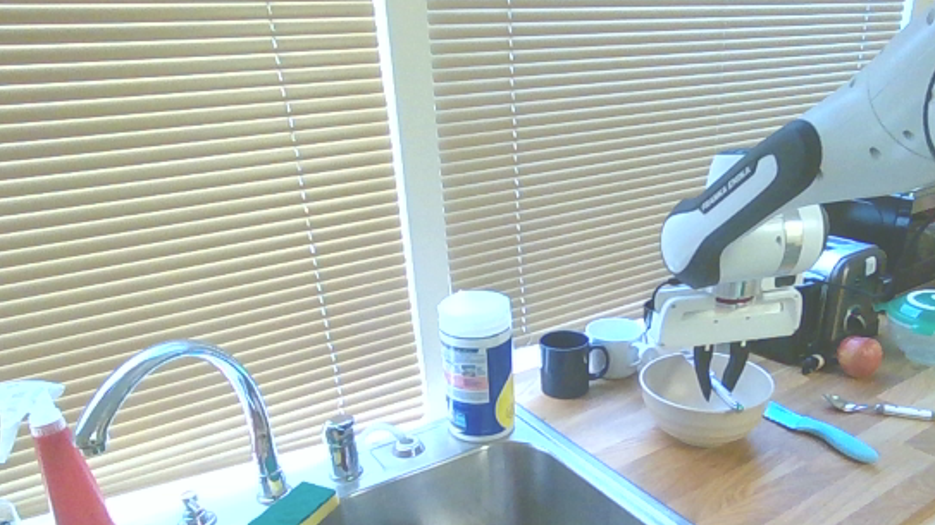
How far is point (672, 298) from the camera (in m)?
0.870
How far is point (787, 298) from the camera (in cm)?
88.7
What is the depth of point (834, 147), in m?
0.545
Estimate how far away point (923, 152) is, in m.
0.500
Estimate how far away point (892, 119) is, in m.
0.497
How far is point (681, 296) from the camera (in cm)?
87.0
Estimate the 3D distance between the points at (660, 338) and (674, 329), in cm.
2.1
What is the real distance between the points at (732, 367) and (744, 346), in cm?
3.9
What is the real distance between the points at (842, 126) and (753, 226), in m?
0.124
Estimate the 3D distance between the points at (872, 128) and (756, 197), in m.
0.111
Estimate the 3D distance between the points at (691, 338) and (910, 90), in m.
0.456
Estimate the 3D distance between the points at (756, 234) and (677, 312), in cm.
18.4
